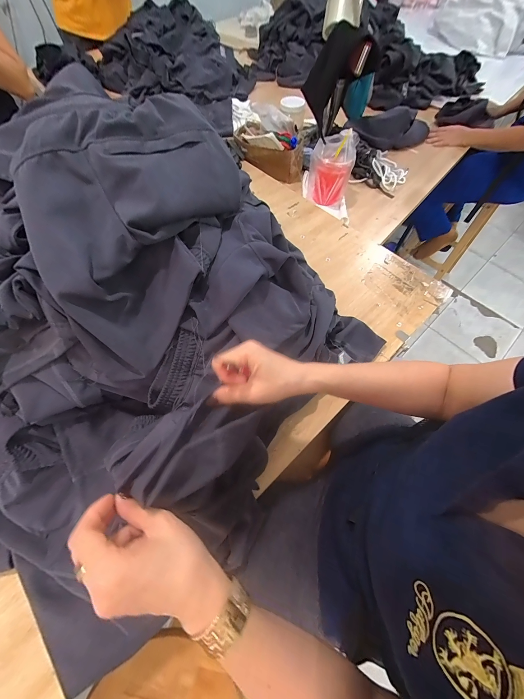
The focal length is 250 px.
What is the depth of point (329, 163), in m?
0.74
